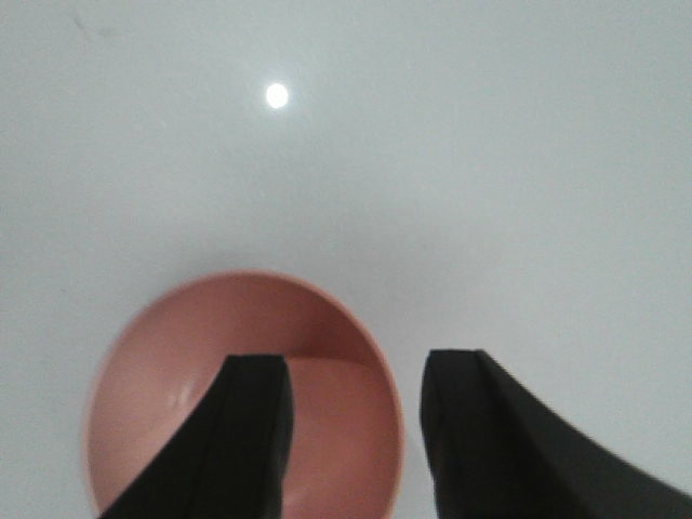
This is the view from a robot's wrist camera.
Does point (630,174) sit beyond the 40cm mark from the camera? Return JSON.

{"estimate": false}

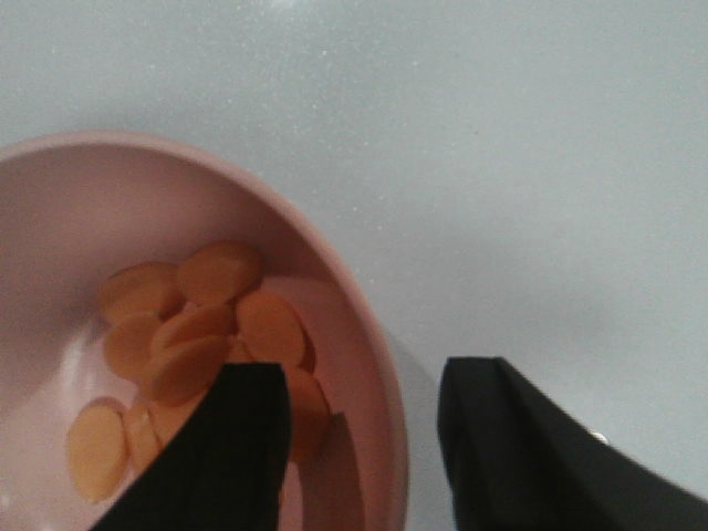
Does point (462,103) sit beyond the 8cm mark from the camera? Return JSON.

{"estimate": true}

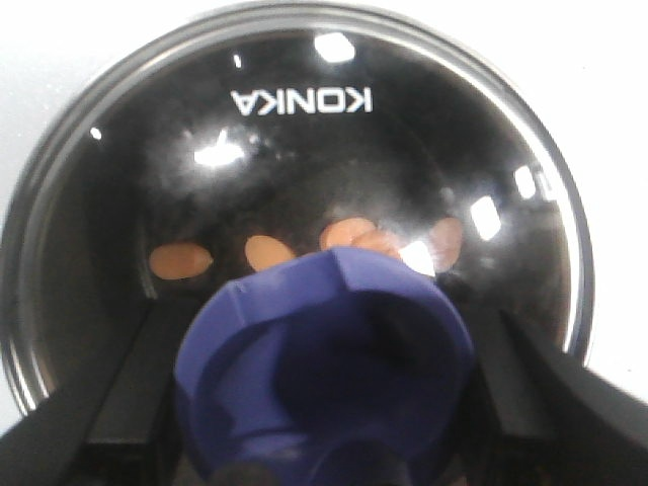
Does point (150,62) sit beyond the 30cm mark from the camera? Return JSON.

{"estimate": false}

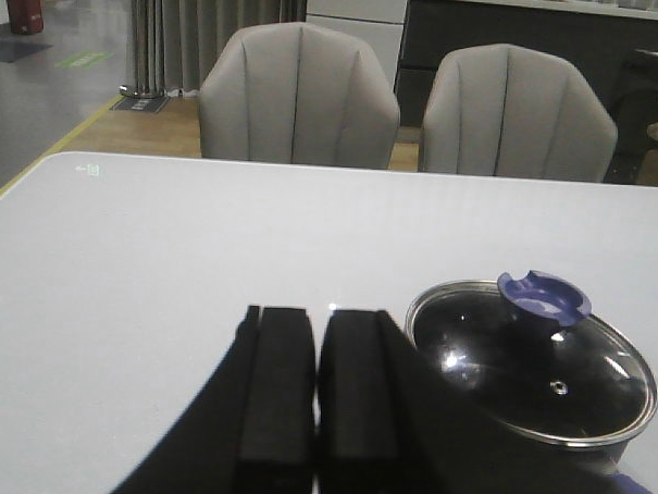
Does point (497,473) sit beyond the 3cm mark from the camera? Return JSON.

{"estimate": true}

